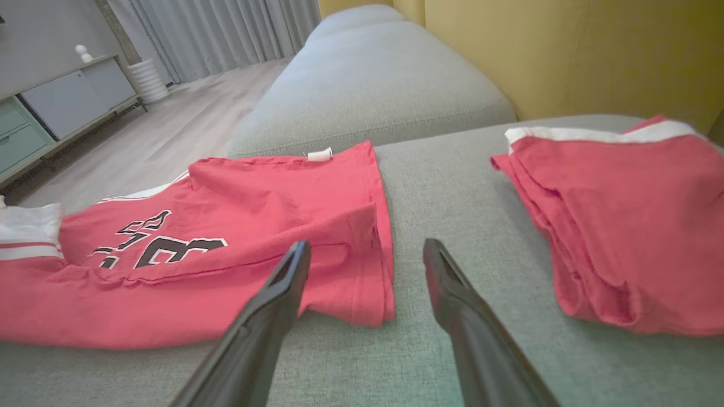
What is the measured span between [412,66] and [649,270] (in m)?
0.597

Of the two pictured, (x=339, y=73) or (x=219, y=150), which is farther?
(x=219, y=150)

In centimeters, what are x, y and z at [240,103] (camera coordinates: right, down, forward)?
(-89.8, -89.5, 202.8)

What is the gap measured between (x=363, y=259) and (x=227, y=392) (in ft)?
0.423

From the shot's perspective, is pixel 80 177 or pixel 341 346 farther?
pixel 80 177

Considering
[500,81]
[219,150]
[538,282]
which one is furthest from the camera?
[219,150]

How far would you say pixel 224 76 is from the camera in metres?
3.040

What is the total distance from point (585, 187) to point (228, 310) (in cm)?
22.3

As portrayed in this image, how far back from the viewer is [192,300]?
183mm

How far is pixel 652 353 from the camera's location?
0.408 feet

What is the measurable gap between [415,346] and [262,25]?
3747 millimetres

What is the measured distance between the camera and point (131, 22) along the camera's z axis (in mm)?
2684

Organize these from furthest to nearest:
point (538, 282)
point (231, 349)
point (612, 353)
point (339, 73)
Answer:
point (339, 73)
point (538, 282)
point (612, 353)
point (231, 349)

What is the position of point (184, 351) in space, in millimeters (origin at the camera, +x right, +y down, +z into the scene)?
(-108, 76, 166)

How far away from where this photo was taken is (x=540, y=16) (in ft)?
1.333

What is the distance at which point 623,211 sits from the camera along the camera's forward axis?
0.143m

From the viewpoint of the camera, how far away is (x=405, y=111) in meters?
0.478

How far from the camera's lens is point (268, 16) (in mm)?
2895

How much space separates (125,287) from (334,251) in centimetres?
16.2

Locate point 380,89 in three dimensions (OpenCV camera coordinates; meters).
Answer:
(0.035, -0.260, 0.531)

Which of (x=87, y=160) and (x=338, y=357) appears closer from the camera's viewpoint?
(x=338, y=357)

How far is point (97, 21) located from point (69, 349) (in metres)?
3.600

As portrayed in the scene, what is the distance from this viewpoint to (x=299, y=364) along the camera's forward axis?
0.490ft
